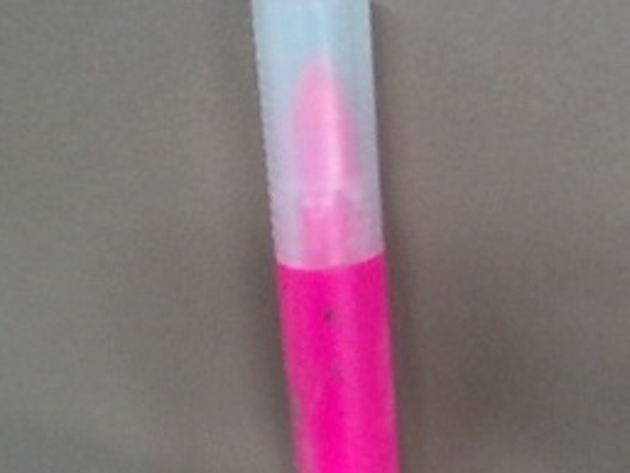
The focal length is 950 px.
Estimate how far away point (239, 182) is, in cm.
13.6
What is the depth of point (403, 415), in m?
0.146
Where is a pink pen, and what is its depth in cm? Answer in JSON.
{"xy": [315, 33], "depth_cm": 11.6}
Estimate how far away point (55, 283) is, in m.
0.143
